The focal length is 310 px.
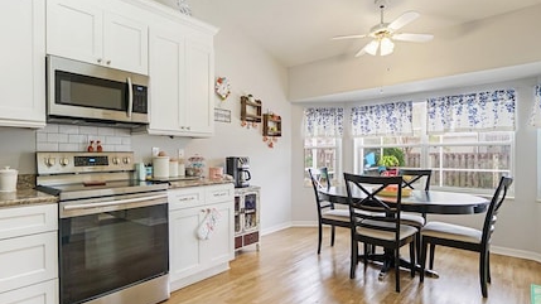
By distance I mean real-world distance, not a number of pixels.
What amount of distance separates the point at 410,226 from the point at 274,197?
219cm

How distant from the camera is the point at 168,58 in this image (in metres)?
2.83

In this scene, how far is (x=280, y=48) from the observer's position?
15.4ft

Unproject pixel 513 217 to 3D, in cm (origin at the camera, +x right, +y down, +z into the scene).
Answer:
(281, 77, 404)

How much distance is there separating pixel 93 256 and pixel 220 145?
219cm

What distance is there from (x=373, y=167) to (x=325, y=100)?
128 centimetres

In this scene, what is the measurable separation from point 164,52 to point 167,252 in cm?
181

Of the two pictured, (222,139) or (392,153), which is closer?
(222,139)

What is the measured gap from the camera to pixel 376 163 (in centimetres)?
504

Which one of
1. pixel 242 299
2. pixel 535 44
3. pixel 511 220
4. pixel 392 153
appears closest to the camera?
pixel 242 299

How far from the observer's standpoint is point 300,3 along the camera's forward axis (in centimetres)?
369

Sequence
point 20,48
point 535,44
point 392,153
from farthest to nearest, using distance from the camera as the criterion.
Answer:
point 392,153 → point 535,44 → point 20,48

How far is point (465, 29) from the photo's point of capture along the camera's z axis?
148 inches

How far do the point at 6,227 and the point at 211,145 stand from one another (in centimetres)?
239

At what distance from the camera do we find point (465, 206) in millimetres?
2632

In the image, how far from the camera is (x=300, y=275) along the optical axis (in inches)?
121

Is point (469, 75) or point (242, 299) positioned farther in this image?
point (469, 75)

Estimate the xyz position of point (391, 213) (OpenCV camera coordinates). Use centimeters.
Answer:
(101, 53, 281)

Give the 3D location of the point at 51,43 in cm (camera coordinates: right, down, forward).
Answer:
(-157, -77, 201)

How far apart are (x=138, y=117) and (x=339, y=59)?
126 inches

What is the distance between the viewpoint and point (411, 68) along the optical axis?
13.4 ft

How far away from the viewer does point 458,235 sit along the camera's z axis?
2.87 metres
